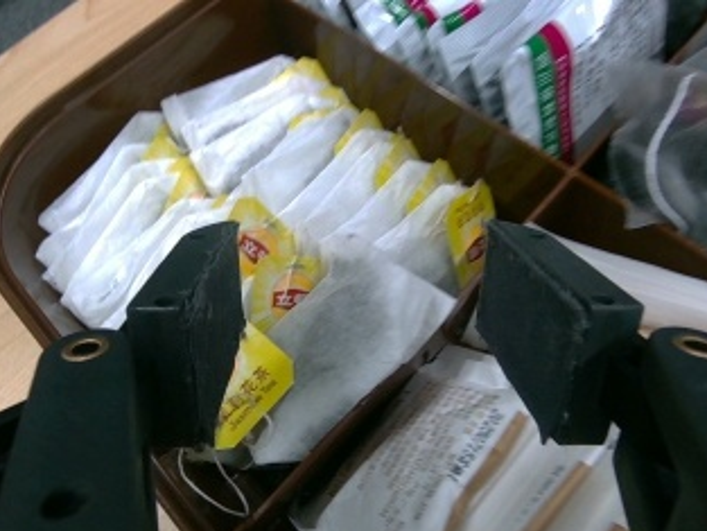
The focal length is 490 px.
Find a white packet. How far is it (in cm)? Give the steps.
Position in the image: (62, 211)
Opposite edges: (46, 228), (155, 114)
Apparent size = sqrt((155 - 46)^2 + (228 - 114)^2) = 158 px
Physical size: about 5.4 cm
Distance from the camera = focal length * physical size / apparent size = 490 * 5.4 / 158 = 16.7 cm
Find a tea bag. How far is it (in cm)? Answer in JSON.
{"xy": [190, 105], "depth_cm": 17.4}
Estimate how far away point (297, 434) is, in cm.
11.4
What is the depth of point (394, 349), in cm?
11.4
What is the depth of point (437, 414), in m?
0.121
